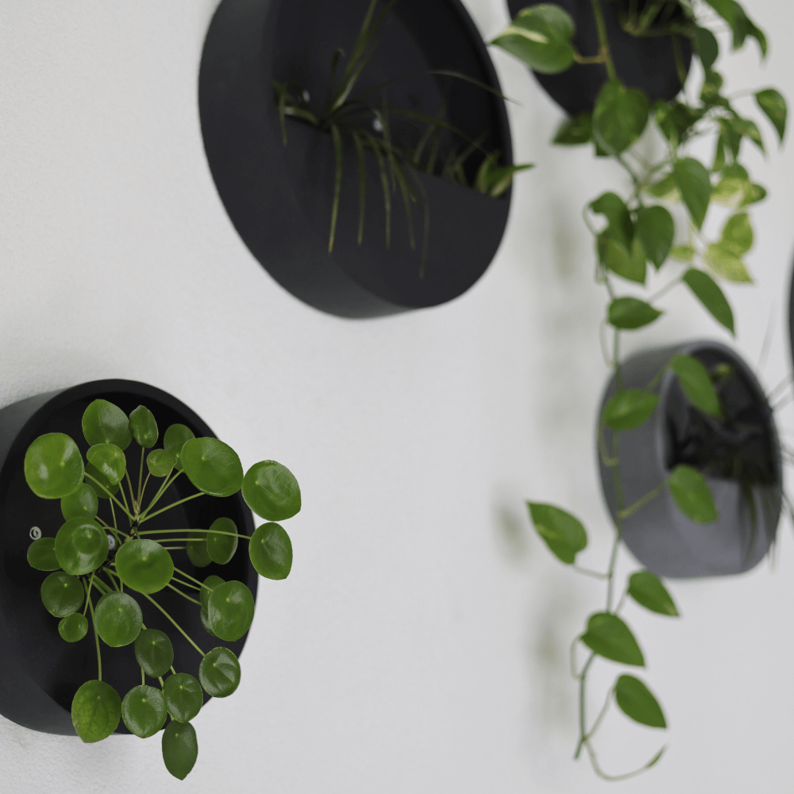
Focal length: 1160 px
the green coin-shaped leaf at pixel (53,466) width (real) (millimeters): 34
the plant growing from planter at pixel (151,564) actual length (millimeters): 205
depth to the plant growing from planter at pixel (151,564) (millimeters): 614
